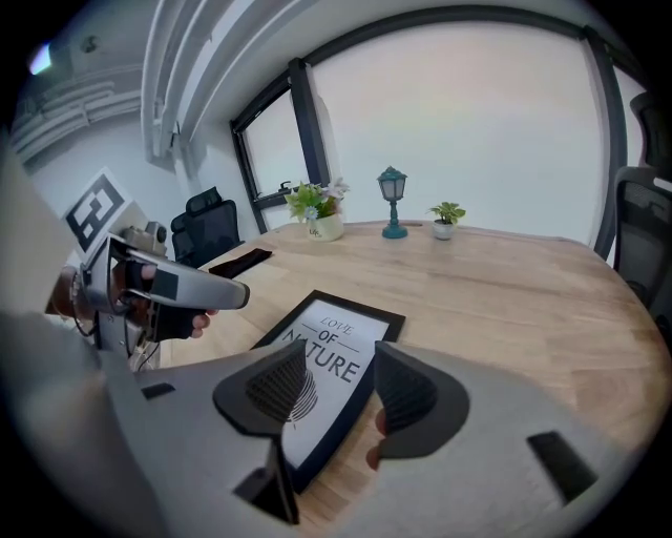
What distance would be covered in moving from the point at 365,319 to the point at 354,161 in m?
0.909

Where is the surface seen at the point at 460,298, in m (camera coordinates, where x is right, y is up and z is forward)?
(0.175, -0.051, 0.193)

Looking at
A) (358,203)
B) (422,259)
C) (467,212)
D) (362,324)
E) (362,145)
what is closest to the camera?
(362,324)

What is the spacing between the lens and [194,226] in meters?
1.048

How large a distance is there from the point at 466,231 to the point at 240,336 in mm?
584

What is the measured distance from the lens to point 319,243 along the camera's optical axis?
1.616ft

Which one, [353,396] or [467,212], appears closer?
[353,396]

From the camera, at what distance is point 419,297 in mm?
216

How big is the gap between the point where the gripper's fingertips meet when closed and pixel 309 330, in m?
0.100

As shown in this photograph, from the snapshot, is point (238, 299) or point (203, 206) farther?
point (203, 206)

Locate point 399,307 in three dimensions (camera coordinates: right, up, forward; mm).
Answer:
(84, -61, 209)

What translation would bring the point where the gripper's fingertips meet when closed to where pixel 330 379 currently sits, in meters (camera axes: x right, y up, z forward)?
(-0.002, -0.061, 0.029)

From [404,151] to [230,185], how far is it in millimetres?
1467

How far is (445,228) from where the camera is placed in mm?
336

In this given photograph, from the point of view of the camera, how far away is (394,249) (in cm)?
36.4

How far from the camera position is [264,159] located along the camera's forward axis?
114.3 centimetres

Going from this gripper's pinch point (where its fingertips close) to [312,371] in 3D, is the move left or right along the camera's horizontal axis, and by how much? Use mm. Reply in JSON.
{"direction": "left", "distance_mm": 21}

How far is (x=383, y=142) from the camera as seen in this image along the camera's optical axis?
67.9cm

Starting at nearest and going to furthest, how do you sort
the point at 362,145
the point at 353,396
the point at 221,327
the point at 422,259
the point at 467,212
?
the point at 353,396, the point at 221,327, the point at 422,259, the point at 467,212, the point at 362,145

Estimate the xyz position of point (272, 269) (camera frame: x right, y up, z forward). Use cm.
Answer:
(-17.3, -1.4, 39.1)

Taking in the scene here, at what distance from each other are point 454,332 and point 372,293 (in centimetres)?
12.8

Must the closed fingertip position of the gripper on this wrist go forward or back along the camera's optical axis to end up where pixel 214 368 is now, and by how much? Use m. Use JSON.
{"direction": "back", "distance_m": 0.057}

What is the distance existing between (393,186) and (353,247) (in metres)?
0.184

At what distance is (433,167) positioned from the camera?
621mm

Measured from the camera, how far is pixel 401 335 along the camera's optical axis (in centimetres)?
17.0

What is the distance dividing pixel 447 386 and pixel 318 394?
4.83 inches
